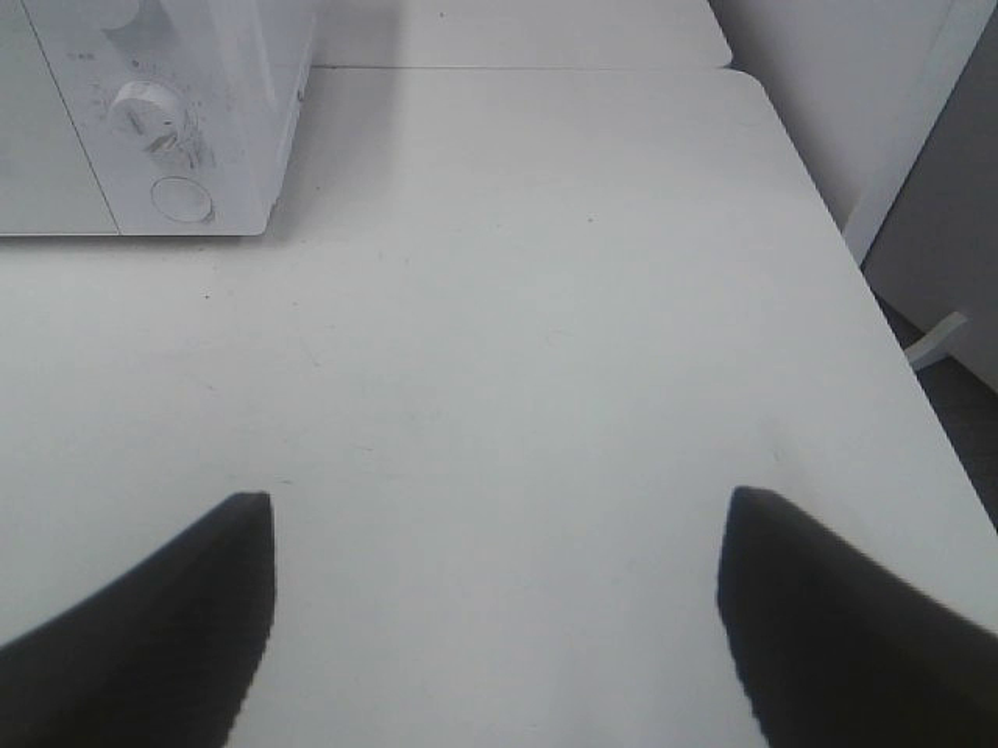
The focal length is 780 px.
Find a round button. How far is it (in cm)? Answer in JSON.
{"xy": [181, 198], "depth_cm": 48.9}
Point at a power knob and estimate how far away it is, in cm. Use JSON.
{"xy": [150, 117], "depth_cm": 42.9}
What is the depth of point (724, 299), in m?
0.51
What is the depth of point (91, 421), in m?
0.43
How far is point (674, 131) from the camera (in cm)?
64.6
